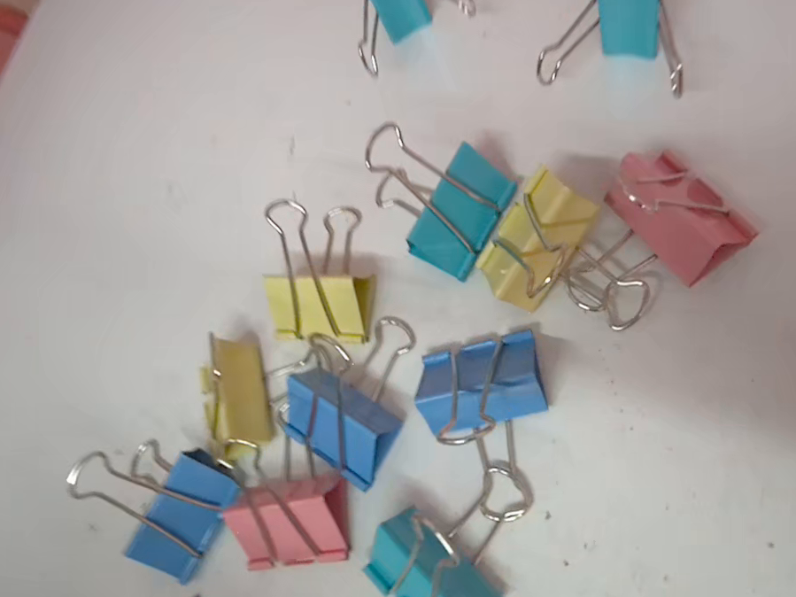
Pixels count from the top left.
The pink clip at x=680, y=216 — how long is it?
Somewhere around 54 millimetres.
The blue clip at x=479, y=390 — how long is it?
Somewhere around 52 millimetres.
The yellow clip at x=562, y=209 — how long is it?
Somewhere around 52 millimetres.
